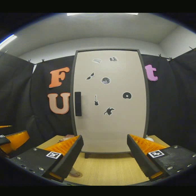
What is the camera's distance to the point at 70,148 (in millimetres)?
91

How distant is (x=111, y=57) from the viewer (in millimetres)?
383

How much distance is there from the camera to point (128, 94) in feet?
1.19

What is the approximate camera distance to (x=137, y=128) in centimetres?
34.6

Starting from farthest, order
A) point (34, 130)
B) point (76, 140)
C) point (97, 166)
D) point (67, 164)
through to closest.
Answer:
point (34, 130) → point (97, 166) → point (76, 140) → point (67, 164)

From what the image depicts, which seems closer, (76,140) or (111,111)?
(76,140)

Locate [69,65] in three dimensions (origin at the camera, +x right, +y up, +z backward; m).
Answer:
(-0.315, 0.406, -0.826)

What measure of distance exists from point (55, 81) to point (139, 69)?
0.80 metres

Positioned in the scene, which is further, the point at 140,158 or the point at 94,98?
the point at 94,98

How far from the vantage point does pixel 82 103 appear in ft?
1.25

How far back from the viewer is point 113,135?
36.0 cm

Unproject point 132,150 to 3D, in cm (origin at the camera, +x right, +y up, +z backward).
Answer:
(5.2, -9.0, -9.9)

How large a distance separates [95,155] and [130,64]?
0.67m

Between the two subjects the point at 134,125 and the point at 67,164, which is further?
the point at 134,125

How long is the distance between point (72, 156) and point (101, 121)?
0.30 meters

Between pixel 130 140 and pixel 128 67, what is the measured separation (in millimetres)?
366

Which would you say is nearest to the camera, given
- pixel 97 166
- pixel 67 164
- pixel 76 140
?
pixel 67 164

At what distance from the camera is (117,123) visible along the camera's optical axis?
1.184 feet

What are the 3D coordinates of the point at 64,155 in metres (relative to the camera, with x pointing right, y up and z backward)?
(-0.041, -0.073, -0.070)

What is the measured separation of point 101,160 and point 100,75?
56.8 centimetres

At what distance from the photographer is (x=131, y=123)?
352mm

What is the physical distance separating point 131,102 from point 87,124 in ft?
0.75

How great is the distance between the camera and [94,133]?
1.214 feet
